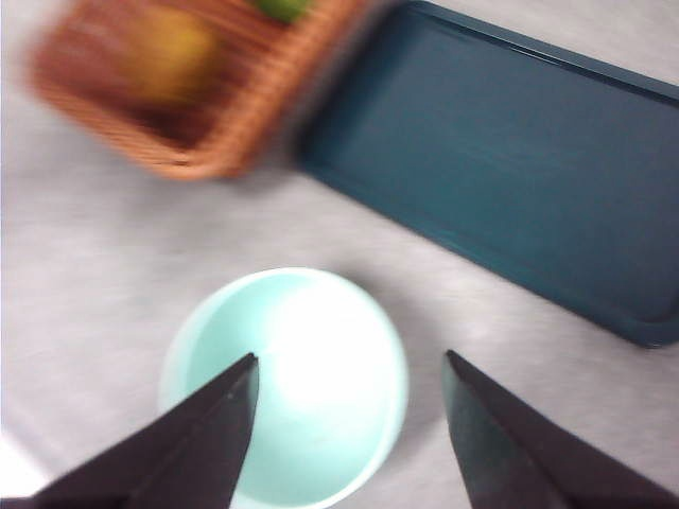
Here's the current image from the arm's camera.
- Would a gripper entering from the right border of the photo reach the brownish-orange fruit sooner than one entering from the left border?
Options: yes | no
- no
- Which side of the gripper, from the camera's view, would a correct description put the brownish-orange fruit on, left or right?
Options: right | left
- left
